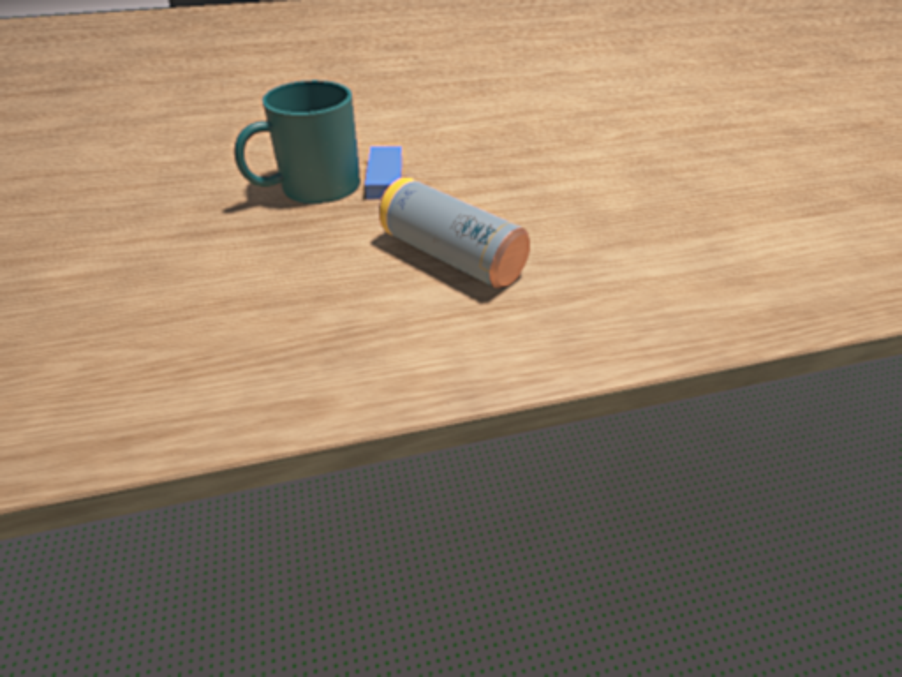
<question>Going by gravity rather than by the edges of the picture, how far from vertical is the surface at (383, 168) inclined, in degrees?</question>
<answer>90</answer>
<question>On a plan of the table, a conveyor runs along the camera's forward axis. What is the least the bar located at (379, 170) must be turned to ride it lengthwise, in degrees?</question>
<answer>2</answer>
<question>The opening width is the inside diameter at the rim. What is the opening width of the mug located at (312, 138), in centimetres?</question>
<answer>7.7</answer>
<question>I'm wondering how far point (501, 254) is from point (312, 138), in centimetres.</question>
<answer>22.2</answer>
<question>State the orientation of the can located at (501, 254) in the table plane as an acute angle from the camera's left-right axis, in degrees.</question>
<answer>40</answer>
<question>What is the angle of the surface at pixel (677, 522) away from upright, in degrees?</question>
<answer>90</answer>
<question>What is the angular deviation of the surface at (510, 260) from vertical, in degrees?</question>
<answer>1</answer>
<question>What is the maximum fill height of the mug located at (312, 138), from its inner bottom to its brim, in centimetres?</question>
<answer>8.4</answer>
